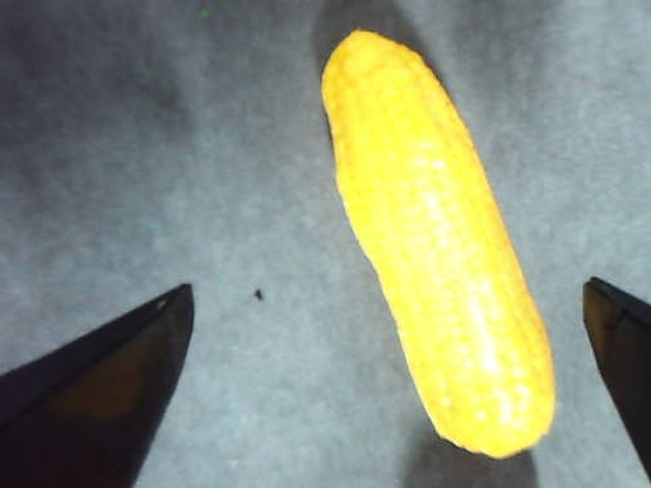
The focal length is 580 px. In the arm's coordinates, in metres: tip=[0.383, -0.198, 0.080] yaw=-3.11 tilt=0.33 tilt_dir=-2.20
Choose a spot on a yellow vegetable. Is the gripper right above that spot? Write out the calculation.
Yellow vegetable: pixel (422, 208)
Where the gripper would land: (359, 254)
Offset right in the image: about 0.016 m
Offset up in the image: about 0.017 m
Image right, in the arm's axes = (cos(yaw), sin(yaw)) = (cos(-3.11), sin(-3.11)) = (-1.000, -0.032)
Image up, in the arm's axes = (-sin(yaw), cos(yaw)) = (0.032, -1.000)
Move = offset right * image right + offset up * image up = 0.016 * (-1.000, -0.032) + 0.017 * (0.032, -1.000) = (-0.015, -0.018) m
Target = tip + move = (0.383, -0.198) + (-0.015, -0.018) = (0.368, -0.216) m
Length of the move = sqrt((-0.015)^2 + (-0.018)^2) = 0.023 m
Lined up (within 0.02 m)? 0.023 >= 0.02, so no
